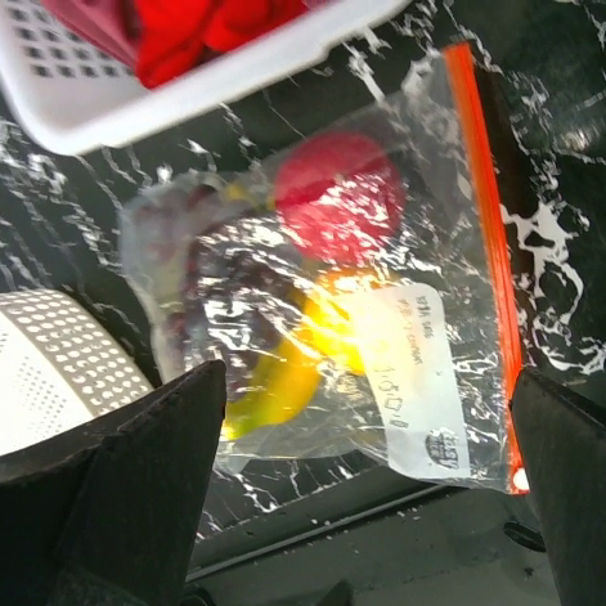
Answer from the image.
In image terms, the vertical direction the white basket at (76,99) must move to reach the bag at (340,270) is down.
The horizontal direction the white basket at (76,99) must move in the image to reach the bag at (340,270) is right.
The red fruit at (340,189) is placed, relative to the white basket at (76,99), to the right in this shot.
